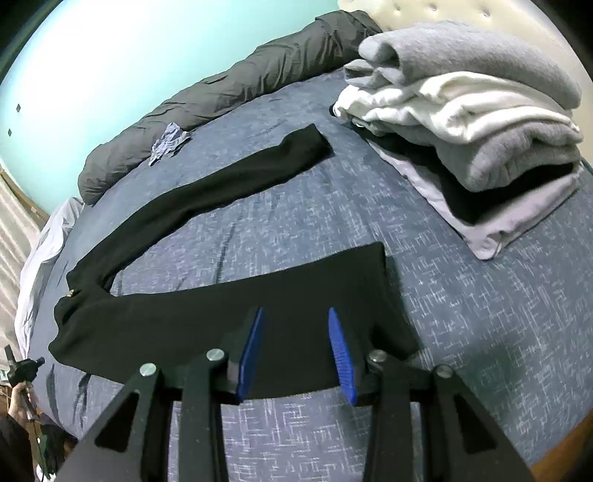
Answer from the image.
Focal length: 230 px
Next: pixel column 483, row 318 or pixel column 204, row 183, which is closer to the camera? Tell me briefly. Looks like pixel column 483, row 318.
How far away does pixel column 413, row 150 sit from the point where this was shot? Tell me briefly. Depth: 22.2 cm.
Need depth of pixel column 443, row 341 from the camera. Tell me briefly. Roughly 14.7 cm from the viewpoint.
